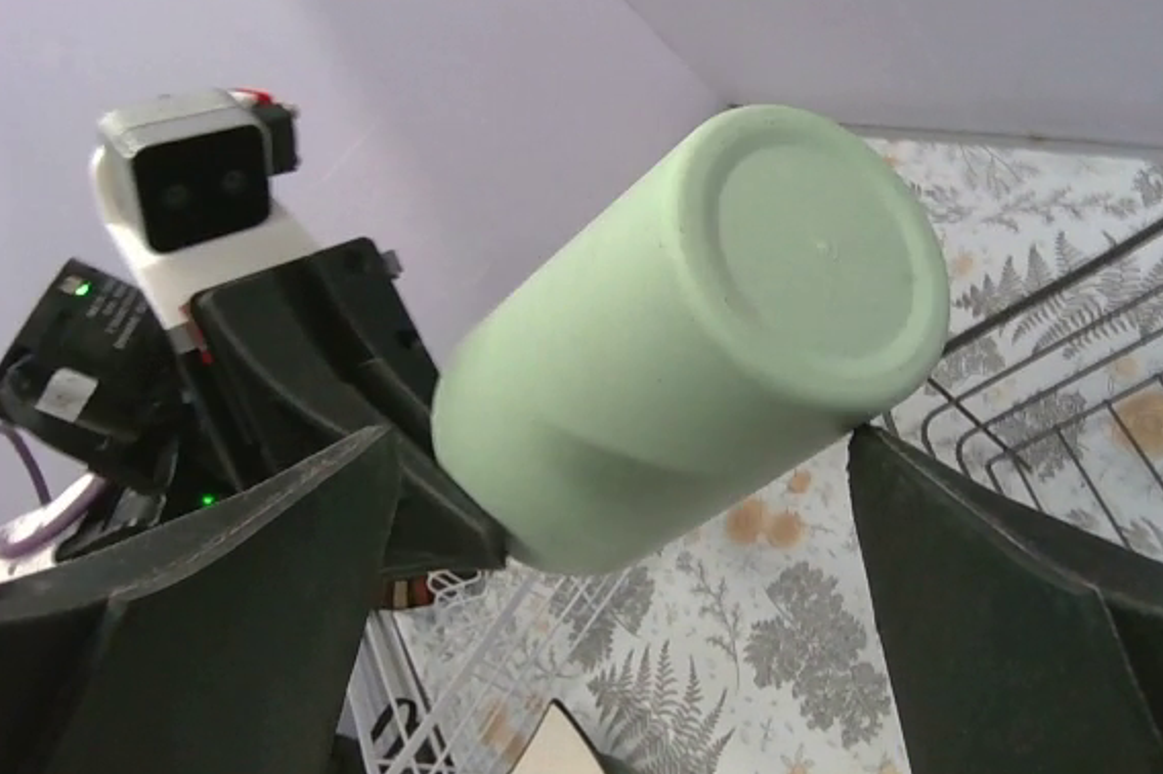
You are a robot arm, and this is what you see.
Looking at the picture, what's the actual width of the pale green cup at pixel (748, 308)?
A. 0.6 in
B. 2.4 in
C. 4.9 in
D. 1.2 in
B
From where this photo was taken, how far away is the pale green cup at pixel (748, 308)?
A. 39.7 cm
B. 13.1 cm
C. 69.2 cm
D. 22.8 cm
B
